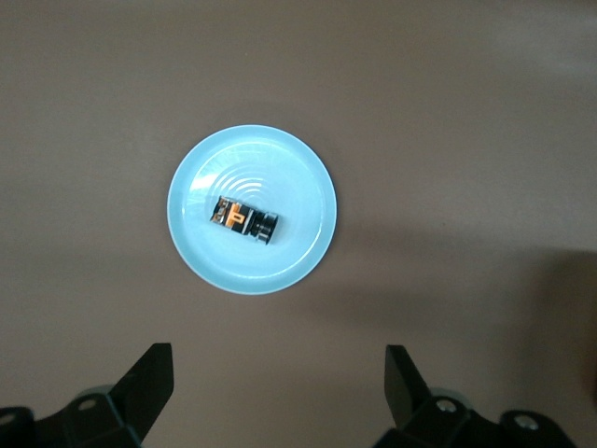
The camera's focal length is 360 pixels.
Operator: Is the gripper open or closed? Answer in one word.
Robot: Open
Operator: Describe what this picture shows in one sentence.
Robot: A small black and orange cylindrical object lies on a round light blue plate on a plain brownish-grey surface, with two black gripper fingers at the bottom edge.
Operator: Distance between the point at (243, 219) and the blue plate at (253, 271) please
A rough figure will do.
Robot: Just about 7 cm.
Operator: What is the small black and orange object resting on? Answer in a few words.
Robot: On a light blue plate
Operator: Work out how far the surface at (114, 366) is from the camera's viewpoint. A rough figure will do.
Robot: Depth: 42 cm.
